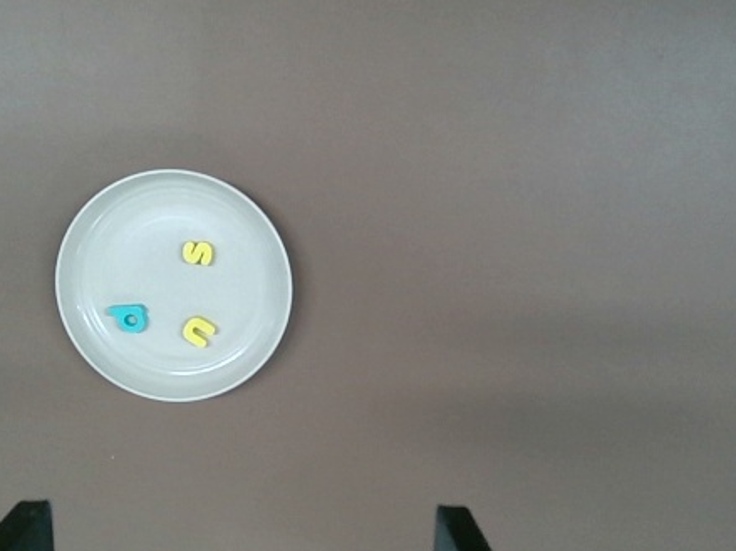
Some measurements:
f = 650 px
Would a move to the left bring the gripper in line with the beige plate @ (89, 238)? Yes
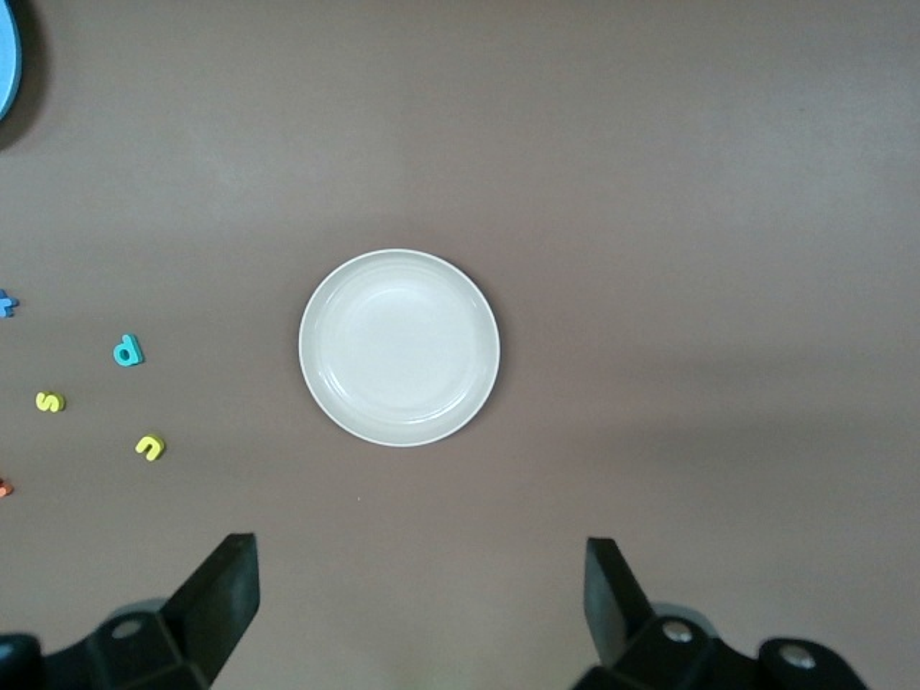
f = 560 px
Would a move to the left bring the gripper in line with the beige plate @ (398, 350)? Yes
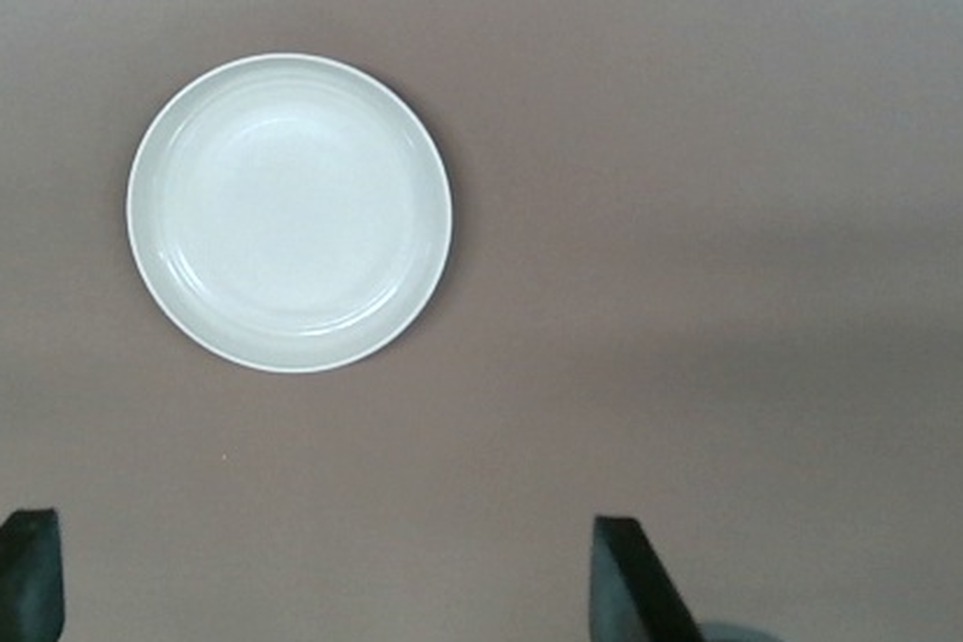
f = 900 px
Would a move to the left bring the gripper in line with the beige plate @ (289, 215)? Yes
